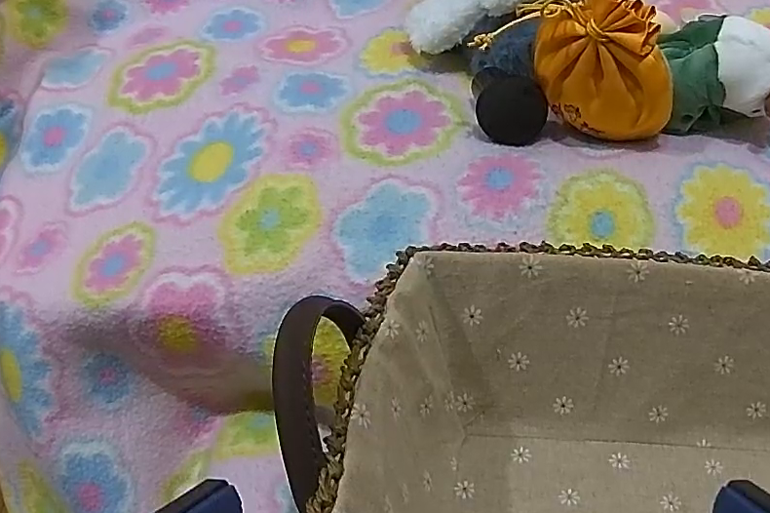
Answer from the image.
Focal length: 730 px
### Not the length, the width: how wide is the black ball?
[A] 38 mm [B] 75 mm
A

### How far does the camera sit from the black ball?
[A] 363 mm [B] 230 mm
A

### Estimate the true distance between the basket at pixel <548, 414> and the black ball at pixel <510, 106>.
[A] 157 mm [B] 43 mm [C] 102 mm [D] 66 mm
A

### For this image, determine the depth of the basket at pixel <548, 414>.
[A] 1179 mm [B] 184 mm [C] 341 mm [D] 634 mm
C

